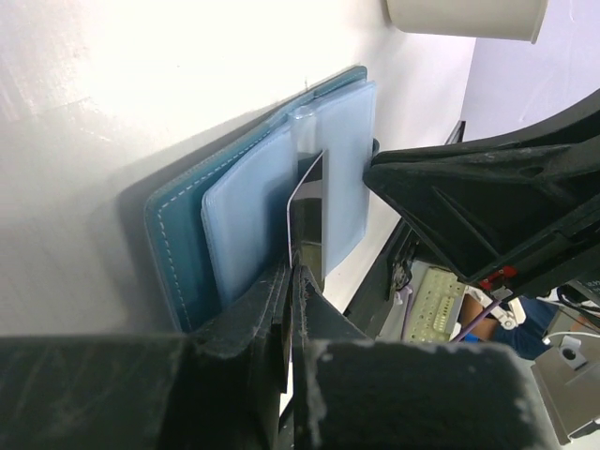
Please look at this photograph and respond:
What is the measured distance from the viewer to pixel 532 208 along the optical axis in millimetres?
173

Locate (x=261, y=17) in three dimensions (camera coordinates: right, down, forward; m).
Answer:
(-0.014, -0.068, 0.118)

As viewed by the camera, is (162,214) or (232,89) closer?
(162,214)

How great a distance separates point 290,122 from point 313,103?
0.021 meters

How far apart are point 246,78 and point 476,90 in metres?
0.627

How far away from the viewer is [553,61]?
55.3cm

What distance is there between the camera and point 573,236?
16.8 centimetres

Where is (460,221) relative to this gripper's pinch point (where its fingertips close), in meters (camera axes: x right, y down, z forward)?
(0.087, -0.020, 0.043)

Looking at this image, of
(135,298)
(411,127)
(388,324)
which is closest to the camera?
(135,298)

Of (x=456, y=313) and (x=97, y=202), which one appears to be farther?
(x=456, y=313)

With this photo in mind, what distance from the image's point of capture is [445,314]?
69.9 centimetres

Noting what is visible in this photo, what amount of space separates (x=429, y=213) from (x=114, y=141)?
16.1cm

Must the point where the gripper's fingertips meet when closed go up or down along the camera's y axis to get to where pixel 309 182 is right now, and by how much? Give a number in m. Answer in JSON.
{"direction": "up", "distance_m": 0.035}

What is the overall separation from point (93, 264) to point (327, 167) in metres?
0.105

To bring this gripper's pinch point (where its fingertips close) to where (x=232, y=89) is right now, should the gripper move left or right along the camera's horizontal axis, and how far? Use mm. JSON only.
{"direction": "left", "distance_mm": 18}

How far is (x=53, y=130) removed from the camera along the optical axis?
0.073 m

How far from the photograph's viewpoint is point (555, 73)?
0.562 m

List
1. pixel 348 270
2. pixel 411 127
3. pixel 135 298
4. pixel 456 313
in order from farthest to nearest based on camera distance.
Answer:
pixel 456 313, pixel 411 127, pixel 348 270, pixel 135 298

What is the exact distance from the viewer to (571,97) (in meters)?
0.569

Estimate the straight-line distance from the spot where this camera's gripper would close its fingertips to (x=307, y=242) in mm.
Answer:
17

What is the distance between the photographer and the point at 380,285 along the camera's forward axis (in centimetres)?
39.5

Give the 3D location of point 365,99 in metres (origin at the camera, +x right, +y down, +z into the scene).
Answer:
(0.030, -0.064, 0.181)

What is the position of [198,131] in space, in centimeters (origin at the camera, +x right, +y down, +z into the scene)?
(-3.1, -2.8, 10.7)

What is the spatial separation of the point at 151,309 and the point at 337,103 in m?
0.111

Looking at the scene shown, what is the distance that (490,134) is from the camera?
0.658m

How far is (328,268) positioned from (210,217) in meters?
0.107

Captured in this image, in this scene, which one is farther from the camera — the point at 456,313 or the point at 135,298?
the point at 456,313
